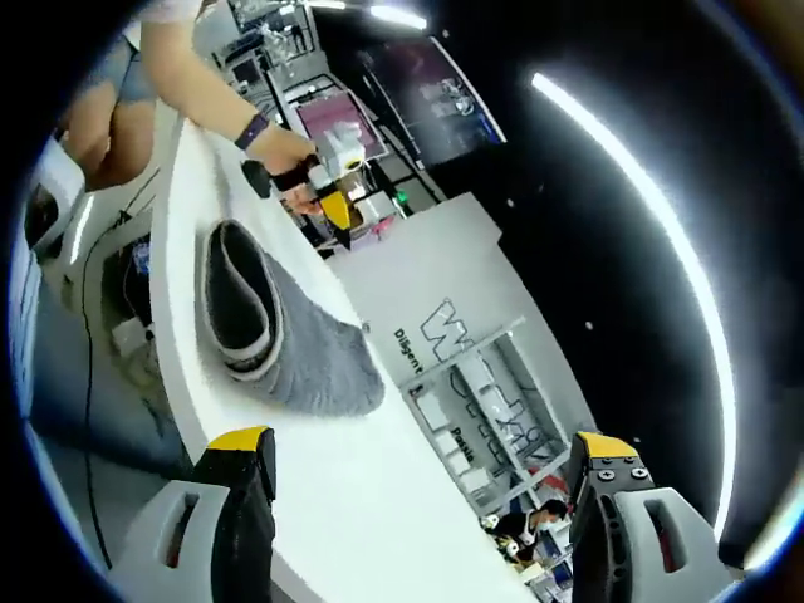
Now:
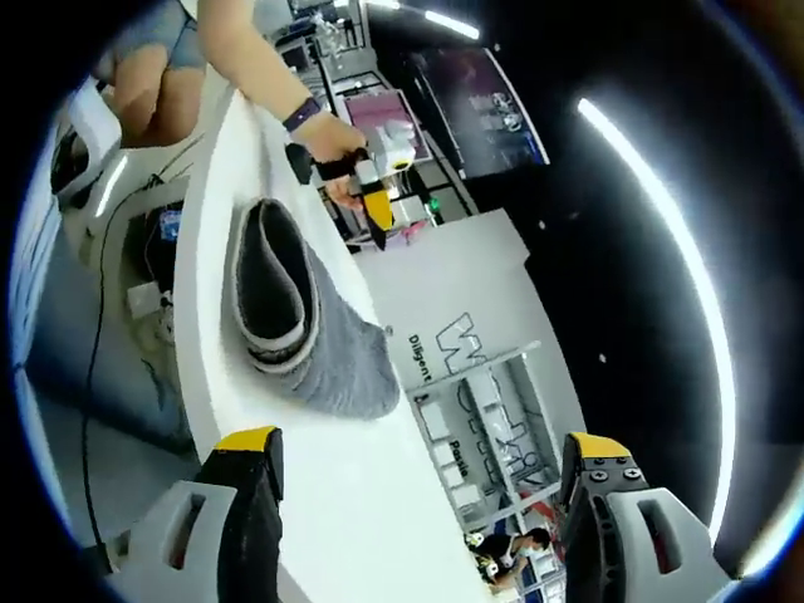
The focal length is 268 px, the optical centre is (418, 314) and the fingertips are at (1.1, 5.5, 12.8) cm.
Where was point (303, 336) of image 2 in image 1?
[270, 342]
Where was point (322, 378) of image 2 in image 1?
[294, 380]
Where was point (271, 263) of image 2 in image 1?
[236, 280]
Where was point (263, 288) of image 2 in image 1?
[231, 304]
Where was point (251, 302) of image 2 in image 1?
[222, 319]
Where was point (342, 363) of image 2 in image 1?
[316, 366]
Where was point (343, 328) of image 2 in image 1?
[316, 331]
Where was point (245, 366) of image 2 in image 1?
[224, 378]
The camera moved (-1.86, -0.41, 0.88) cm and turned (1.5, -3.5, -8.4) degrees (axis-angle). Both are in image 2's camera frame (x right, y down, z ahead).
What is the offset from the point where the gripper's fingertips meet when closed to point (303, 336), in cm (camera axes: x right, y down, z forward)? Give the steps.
Same point in image 1: (270, 342)
Lens distortion: too large to triangulate
Depth by eye ≈ 14.1 cm
Right of the camera ≈ -6.5 cm
Down from the camera ≈ 1.3 cm
Offset = (right, down, depth) − fingertips = (-6.5, 1.3, 14.1) − (1.1, 5.5, 12.8) = (-7.6, -4.2, 1.3) cm
Between the fingers? no
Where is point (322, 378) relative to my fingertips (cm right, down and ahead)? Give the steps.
Same point in image 1: (294, 380)
Lens distortion: too large to triangulate
Depth by eye ≈ 16.1 cm
Right of the camera ≈ -6.2 cm
Down from the camera ≈ 4.2 cm
Offset = (right, down, depth) − fingertips = (-6.2, 4.2, 16.1) − (1.1, 5.5, 12.8) = (-7.3, -1.3, 3.3) cm
Between the fingers? no
